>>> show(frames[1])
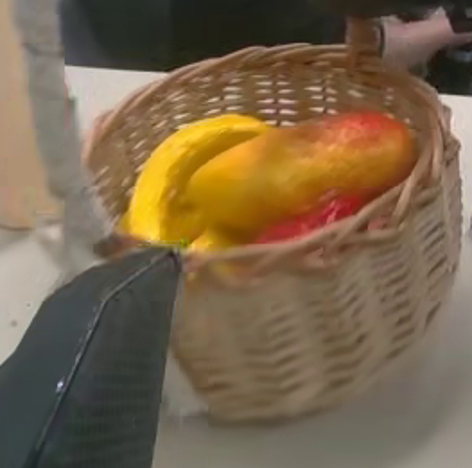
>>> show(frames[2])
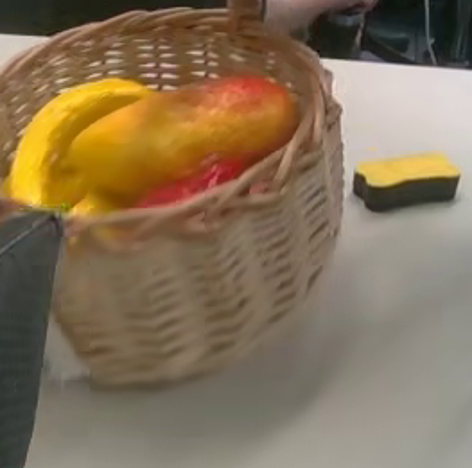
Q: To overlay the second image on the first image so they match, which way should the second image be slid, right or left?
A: Right.
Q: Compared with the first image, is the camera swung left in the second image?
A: No.
